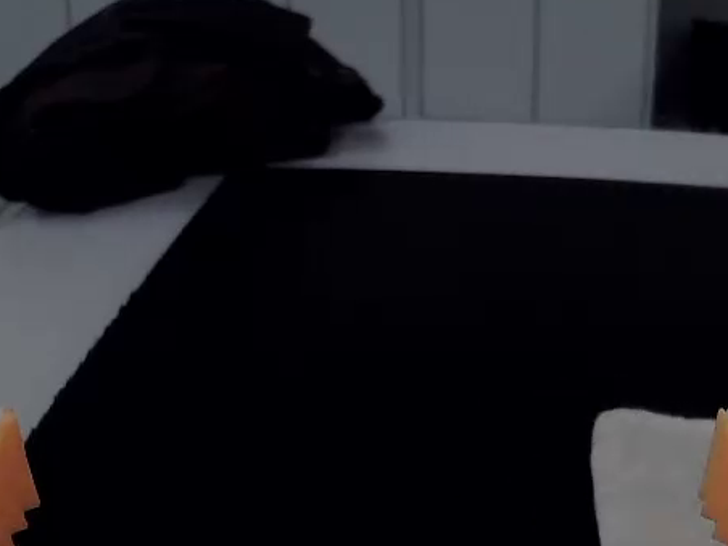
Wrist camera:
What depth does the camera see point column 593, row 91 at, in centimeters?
Around 329.4 cm.
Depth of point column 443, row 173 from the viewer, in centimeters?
Looks like 88.4 cm.
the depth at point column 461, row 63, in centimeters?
Point column 461, row 63 sits about 330.4 cm away.
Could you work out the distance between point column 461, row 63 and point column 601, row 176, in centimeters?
Close to 250.0 cm.
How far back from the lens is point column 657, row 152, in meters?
Close to 0.993 m.
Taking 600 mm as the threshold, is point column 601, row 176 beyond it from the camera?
yes
